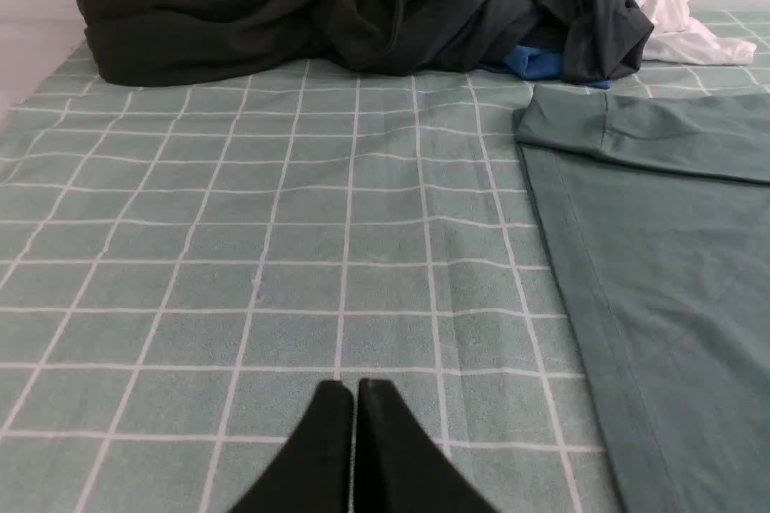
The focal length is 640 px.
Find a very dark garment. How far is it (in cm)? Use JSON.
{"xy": [162, 41], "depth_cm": 54.6}
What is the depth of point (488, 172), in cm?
43.1
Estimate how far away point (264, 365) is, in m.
0.30
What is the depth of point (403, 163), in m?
0.44
